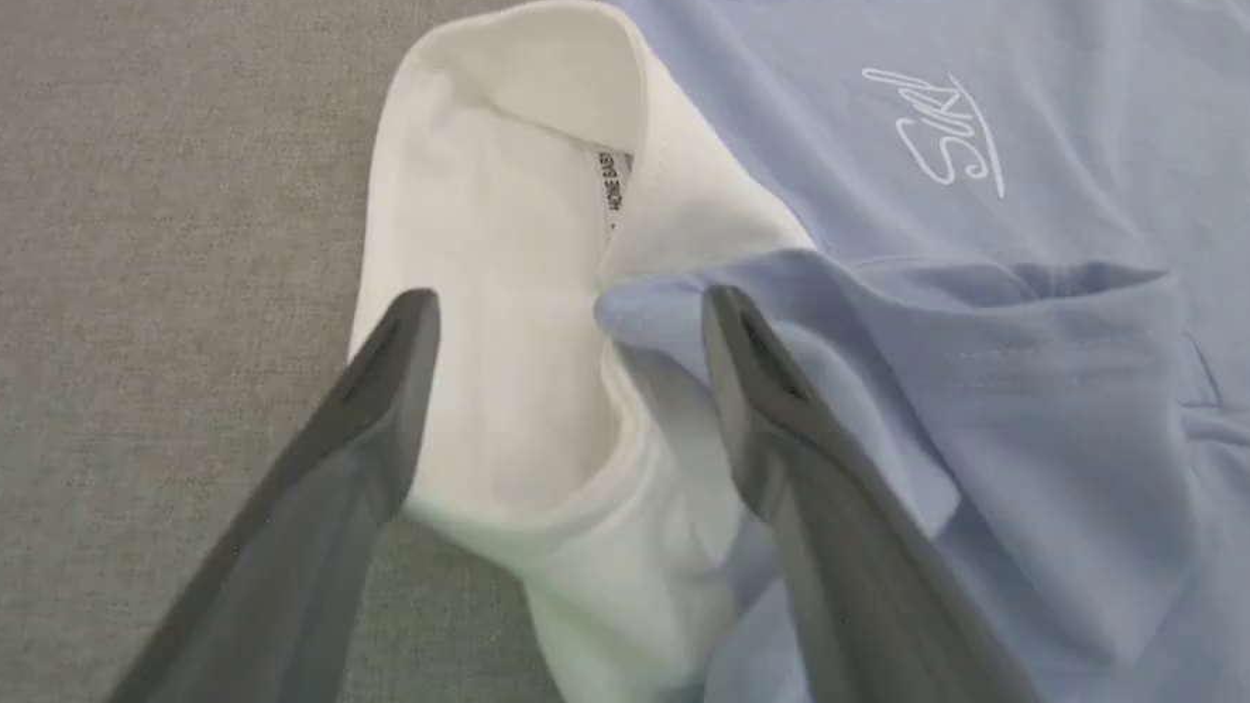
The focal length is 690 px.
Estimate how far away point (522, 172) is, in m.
0.205
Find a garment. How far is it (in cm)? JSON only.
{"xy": [562, 188], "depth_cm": 20.2}
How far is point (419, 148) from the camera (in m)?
0.207
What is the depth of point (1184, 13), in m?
0.308
